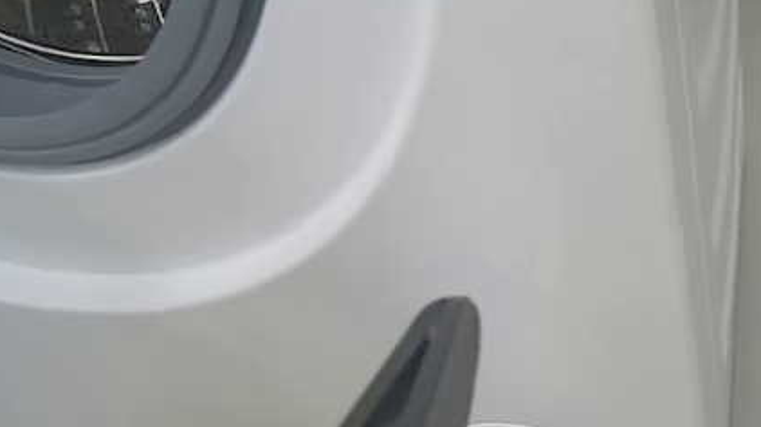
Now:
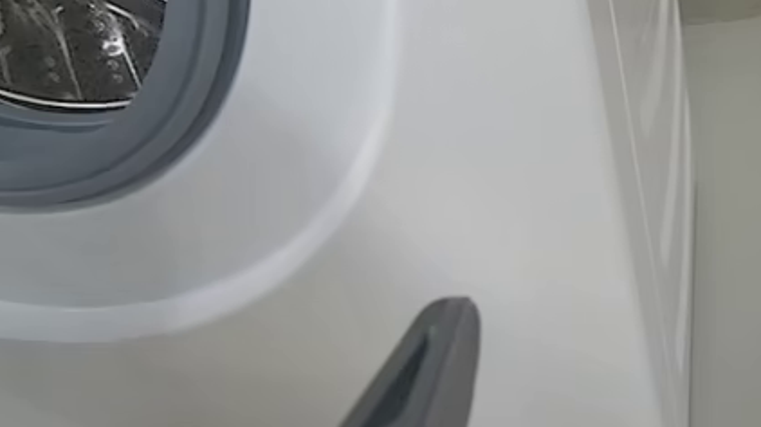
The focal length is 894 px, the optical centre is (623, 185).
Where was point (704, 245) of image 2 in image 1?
[750, 225]
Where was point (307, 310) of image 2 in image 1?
[329, 288]
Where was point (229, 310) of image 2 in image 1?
[247, 284]
